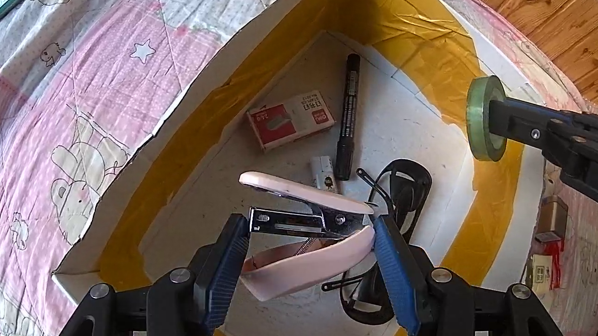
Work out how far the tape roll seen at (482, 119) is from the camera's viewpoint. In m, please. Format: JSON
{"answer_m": 0.120}
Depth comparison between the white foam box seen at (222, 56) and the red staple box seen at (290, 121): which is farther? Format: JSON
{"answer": "red staple box"}
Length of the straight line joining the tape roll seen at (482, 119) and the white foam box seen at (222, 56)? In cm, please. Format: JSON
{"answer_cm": 13.5}
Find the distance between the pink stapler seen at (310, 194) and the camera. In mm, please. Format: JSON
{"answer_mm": 112}
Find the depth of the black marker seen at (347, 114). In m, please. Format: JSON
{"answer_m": 0.261}
